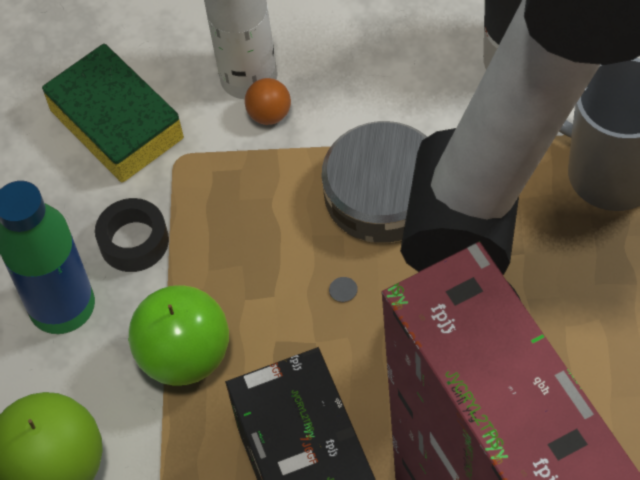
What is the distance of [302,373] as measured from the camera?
3.360 ft

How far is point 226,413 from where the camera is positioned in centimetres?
110.1

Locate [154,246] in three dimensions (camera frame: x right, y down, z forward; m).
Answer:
(-0.115, 0.005, 1.150)

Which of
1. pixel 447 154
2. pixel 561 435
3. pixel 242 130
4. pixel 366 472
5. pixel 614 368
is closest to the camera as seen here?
pixel 561 435

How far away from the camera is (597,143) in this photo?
1.100 m

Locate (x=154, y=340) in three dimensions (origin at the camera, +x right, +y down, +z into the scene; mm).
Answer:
(-107, 65, 1069)

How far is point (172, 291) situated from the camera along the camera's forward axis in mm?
1086

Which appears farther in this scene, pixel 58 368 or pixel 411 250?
pixel 58 368

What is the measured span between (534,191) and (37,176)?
0.360 m

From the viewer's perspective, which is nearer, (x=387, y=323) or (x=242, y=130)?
(x=387, y=323)

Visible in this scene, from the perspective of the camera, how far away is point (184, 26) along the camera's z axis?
4.172 feet

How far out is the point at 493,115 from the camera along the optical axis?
0.855 m

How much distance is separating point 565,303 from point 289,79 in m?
0.275

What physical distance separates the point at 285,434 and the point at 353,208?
0.196 m

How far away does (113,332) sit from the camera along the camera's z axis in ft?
3.739

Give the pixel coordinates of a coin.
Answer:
(343,289)

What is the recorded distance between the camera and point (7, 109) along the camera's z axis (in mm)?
1243

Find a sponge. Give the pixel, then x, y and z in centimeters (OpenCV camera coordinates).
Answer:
[113,112], at (-14.9, -9.2, 119.7)

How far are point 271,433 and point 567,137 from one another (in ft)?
1.116
